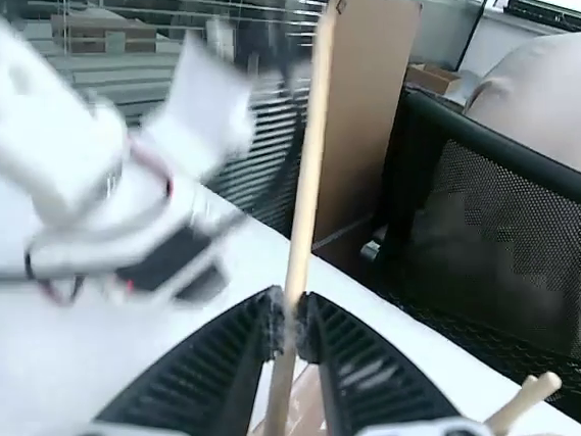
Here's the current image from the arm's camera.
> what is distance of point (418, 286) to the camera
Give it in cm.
~66.3 centimeters.
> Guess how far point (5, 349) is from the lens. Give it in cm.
~38.0 centimeters.
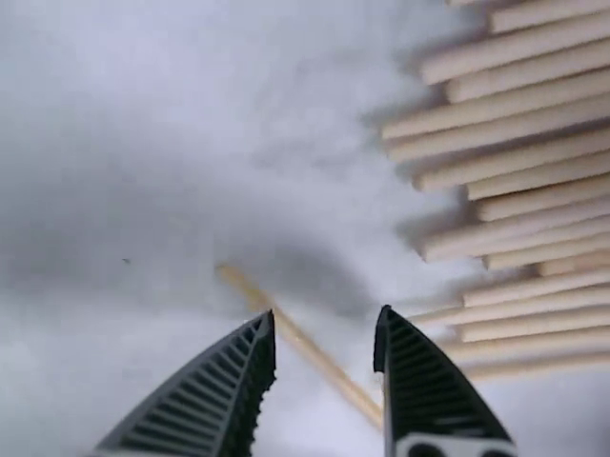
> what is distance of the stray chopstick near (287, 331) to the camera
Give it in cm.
~14.3 centimeters.
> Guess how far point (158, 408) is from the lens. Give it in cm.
~9.0 centimeters.
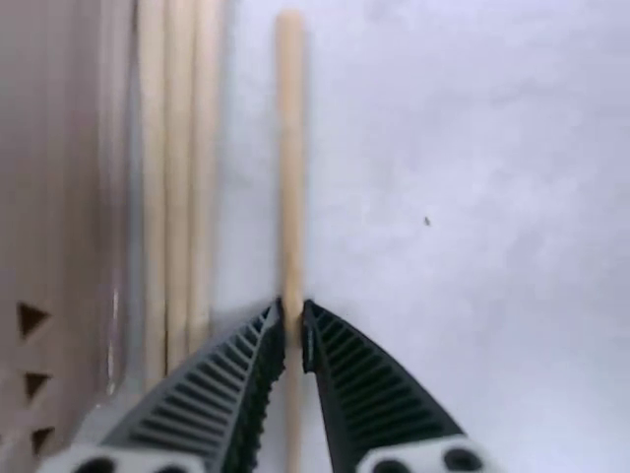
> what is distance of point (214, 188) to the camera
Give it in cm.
~11.2 centimeters.
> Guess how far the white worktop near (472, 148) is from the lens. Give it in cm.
~10.2 centimeters.
